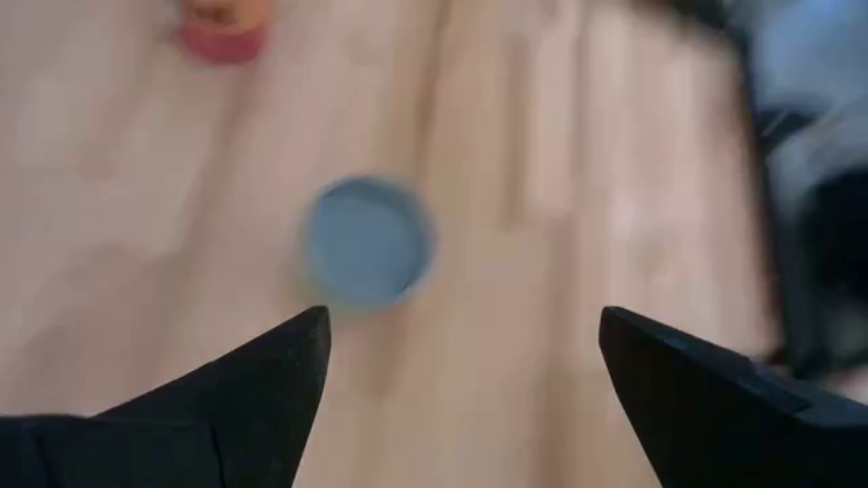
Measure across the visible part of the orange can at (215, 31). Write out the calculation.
Physical span ≈ 5.0 cm
Endpoints: (181, 31), (266, 31)
Span in the image = 266 - 181 = 85 px
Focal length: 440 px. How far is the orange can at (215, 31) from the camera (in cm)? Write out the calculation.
Distance from the camera = focal length * physical span / span in the image = 440 * 5.0 / 85 = 25.9 cm
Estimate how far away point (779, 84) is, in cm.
52.4
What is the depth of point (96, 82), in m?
0.26
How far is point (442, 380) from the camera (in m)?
0.29
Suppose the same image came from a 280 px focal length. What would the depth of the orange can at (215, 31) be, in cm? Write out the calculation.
Distance from the camera = focal length * physical span / span in the image = 280 * 5.0 / 85 = 16.5 cm
